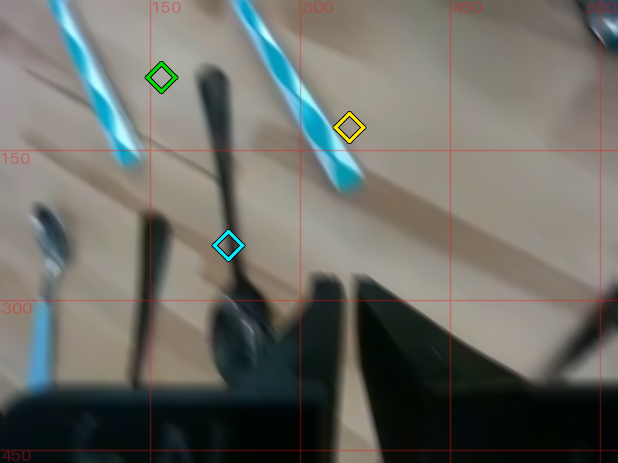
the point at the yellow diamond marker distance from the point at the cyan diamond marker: 9.3 cm
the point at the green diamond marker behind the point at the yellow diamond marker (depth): 3.2 cm
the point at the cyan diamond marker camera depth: 23.7 cm
